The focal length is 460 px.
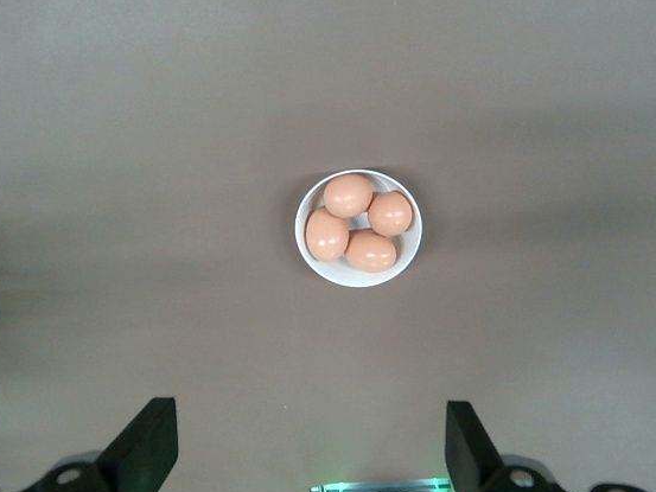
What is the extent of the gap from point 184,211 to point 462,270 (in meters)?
0.302

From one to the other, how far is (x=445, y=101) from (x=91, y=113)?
338 millimetres

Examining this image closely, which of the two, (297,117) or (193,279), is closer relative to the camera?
(297,117)

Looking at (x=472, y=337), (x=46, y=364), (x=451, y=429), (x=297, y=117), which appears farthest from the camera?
(x=46, y=364)

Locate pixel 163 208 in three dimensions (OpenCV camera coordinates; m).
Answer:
(-0.171, -0.040, 0.484)

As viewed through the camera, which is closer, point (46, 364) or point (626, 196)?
point (626, 196)

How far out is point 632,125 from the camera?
424 mm

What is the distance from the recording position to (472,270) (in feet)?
1.621

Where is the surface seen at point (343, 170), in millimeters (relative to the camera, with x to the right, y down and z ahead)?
(16, -75, 457)

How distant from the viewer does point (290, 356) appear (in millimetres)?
552

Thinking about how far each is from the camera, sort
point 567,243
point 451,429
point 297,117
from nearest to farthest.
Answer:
point 451,429 → point 297,117 → point 567,243

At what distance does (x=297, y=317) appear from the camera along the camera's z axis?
530 mm

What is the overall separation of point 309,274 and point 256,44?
23.6 cm

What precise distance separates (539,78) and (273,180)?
270 millimetres

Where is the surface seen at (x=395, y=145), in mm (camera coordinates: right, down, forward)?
(66, -98, 444)

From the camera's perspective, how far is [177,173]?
1.534ft

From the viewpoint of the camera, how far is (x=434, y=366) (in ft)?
1.799

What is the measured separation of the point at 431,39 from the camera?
40.5 cm

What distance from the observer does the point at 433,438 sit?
59.5cm

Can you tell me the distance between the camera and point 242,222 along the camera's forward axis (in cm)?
48.5

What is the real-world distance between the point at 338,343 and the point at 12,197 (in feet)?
1.259

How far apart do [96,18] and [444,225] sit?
0.380 metres
